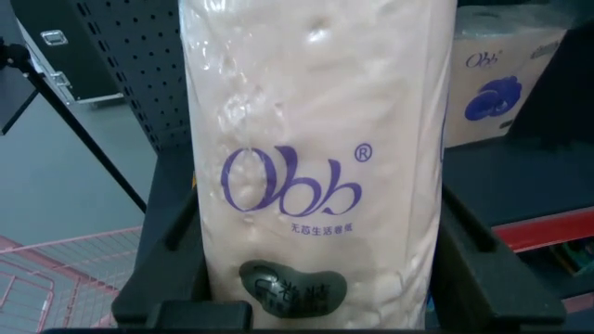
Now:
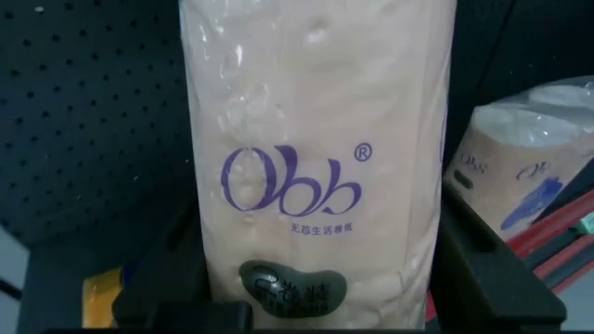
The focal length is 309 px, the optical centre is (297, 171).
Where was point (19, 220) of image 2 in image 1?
[155, 123]
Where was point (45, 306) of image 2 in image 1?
[166, 187]
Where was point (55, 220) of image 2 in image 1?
[177, 129]
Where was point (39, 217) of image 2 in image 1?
[167, 124]
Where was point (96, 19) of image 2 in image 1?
out of view
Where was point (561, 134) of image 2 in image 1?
out of view
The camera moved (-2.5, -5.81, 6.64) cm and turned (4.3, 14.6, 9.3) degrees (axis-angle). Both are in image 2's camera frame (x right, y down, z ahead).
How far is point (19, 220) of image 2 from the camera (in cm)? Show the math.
Match in image 1: (155, 123)
Lens distortion: small
Without the rotation = (155, 123) rotated by (-4.3, -14.6, -9.3) degrees = (41, 175)
Parallax in y = 175 - 220 = -45 px
Pixels from centre = 175 - 171 = 4 px
Depth = (focal length * move down - pixels from centre * move ahead) / parallax = (309 * (-5.81) - 4 * 6.64) / (-45) = (-1795.29 - 26.56) / (-45) = -1821.85 / (-45) = 40.5 cm
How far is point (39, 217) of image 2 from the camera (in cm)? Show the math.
Match in image 1: (167, 124)
Lens distortion: small
Without the rotation = (167, 124) rotated by (-4.3, -14.6, -9.3) degrees = (57, 174)
Parallax in y = 174 - 217 = -43 px
Pixels from centre = 174 - 171 = 3 px
Depth = (focal length * move down - pixels from centre * move ahead) / parallax = (309 * (-5.81) - 3 * 6.64) / (-43) = (-1795.29 - 19.92) / (-43) = -1815.21 / (-43) = 42.2 cm
